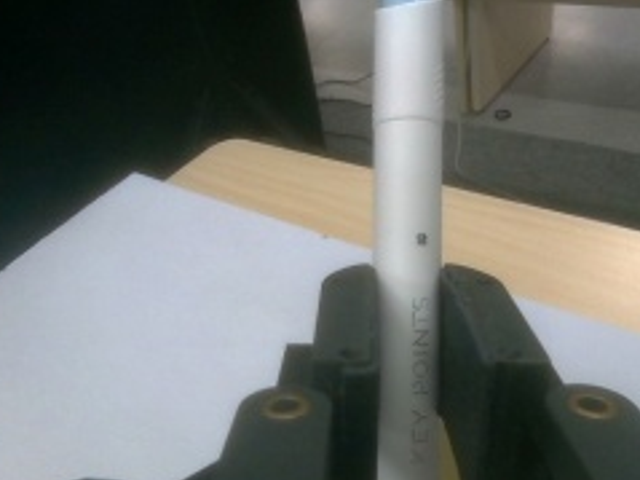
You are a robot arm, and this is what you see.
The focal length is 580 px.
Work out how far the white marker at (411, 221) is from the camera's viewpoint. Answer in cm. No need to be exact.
around 9 cm
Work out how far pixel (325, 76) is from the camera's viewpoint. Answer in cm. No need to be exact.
around 210 cm
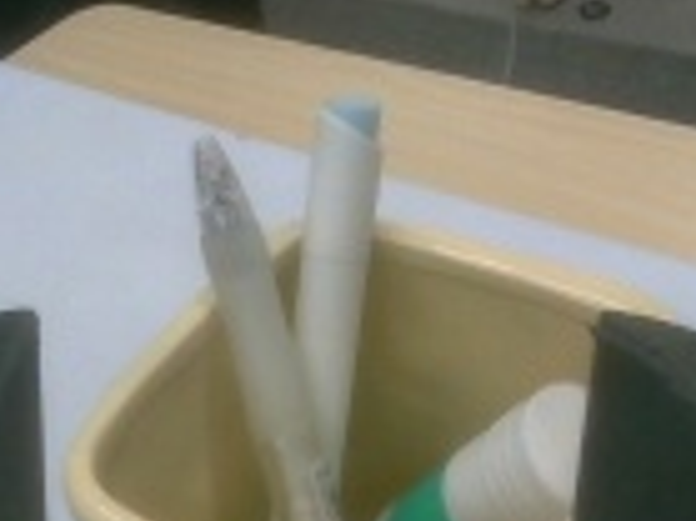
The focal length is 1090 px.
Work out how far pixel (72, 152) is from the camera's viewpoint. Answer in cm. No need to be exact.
around 45 cm
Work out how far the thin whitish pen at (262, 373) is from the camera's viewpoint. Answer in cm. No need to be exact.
around 19 cm
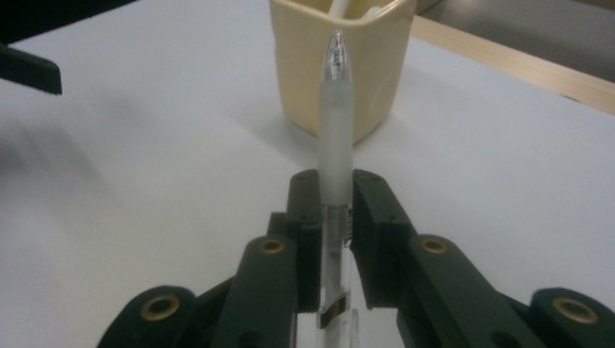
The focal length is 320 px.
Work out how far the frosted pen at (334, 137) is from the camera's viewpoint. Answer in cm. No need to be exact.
around 9 cm
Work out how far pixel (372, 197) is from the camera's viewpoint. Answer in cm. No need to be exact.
around 8 cm
